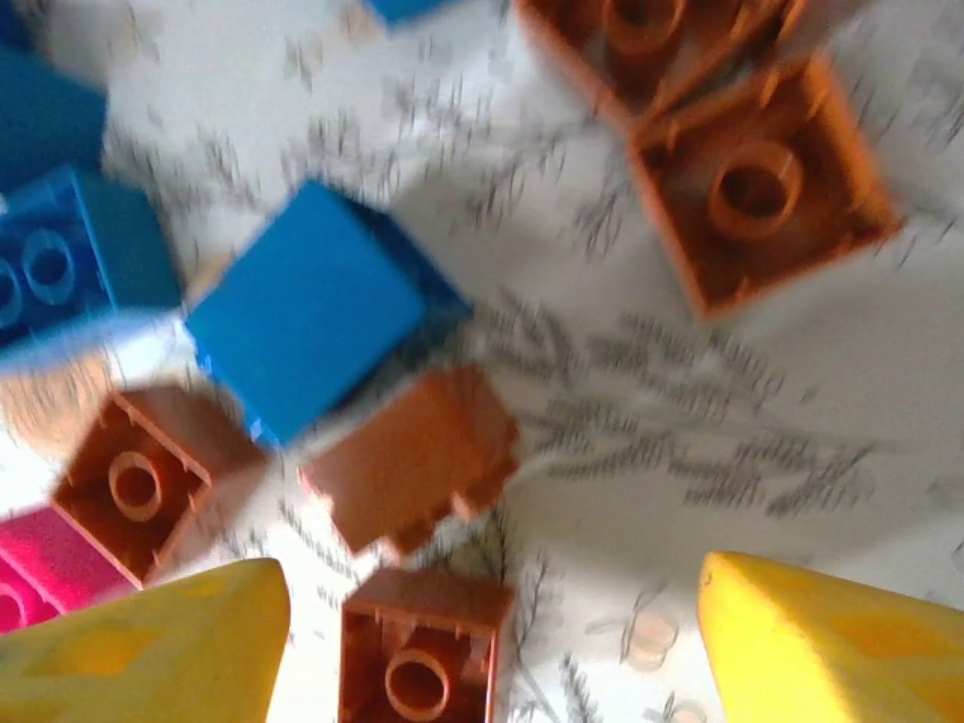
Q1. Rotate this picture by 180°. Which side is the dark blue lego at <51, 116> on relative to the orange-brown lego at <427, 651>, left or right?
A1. Right

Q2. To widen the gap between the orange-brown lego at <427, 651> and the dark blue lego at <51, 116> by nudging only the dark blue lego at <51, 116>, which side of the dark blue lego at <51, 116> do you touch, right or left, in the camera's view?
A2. Right

